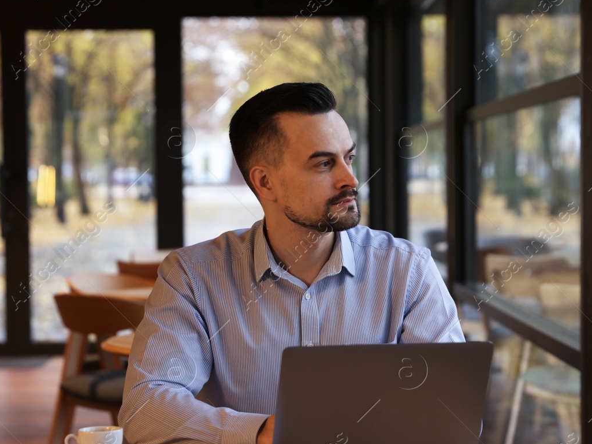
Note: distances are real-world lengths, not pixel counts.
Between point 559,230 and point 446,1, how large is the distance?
1704 mm

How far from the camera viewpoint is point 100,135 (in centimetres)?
651

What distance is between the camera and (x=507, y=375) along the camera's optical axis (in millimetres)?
3327

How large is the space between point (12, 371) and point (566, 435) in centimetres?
424

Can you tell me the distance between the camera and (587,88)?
7.33 feet

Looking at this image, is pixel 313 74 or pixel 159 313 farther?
pixel 313 74

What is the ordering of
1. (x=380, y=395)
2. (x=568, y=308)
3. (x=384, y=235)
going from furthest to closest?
(x=568, y=308)
(x=384, y=235)
(x=380, y=395)

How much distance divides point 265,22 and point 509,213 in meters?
3.50

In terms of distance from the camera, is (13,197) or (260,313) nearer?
(260,313)

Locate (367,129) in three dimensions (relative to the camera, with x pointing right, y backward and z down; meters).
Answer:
(0.53, -6.56, -0.68)

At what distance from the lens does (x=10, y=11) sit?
6.37 meters

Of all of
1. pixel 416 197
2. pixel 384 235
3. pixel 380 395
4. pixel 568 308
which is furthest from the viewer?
pixel 416 197

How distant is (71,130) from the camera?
648 cm

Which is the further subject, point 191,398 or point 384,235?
point 384,235

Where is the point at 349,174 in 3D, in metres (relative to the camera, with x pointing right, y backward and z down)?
(0.11, -1.78, -0.10)

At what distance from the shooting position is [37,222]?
6424mm

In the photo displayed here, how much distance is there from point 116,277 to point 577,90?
2535 millimetres

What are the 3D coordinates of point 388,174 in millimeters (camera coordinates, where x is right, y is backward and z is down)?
(651, -6285, -337)

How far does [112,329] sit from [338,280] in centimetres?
176

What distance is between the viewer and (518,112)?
3252 mm

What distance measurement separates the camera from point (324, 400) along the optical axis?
125 centimetres

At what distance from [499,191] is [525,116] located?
1.48 feet

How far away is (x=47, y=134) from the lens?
6.47 meters
